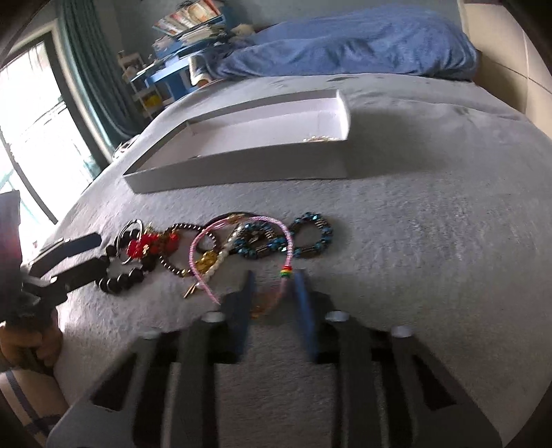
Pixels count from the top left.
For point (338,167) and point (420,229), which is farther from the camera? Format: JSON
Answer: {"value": "point (338,167)"}
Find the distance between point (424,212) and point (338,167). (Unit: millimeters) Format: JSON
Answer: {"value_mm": 79}
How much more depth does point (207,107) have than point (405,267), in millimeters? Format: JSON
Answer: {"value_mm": 463}
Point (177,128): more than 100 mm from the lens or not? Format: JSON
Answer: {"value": true}
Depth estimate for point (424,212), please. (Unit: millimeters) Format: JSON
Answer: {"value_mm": 129}
